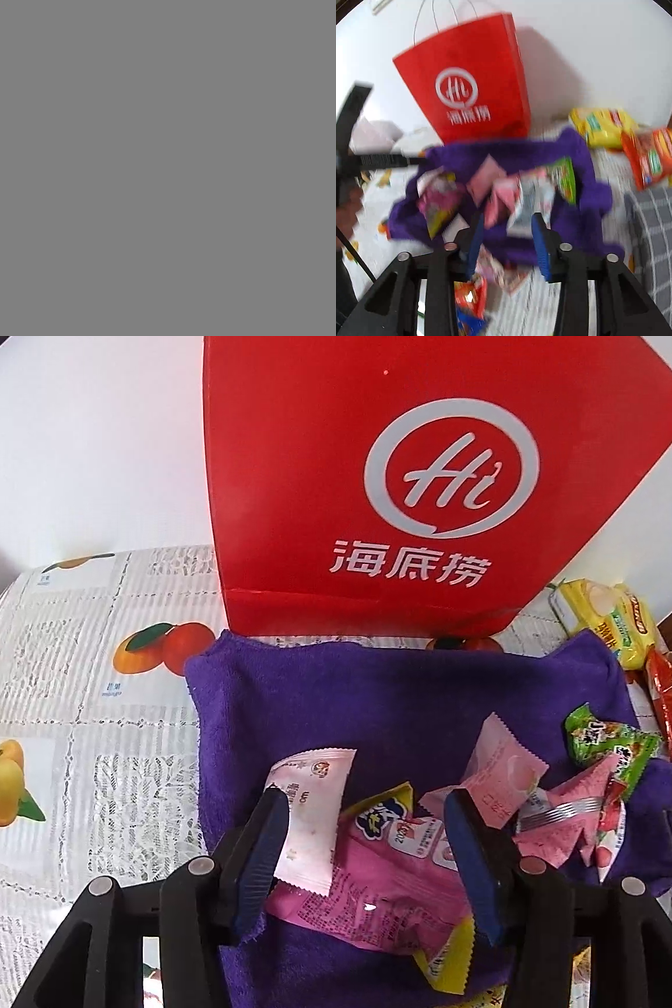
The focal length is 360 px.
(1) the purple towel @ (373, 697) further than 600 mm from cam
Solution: nope
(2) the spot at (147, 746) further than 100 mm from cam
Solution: yep
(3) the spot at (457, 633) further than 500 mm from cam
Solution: nope
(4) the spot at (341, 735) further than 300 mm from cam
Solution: nope
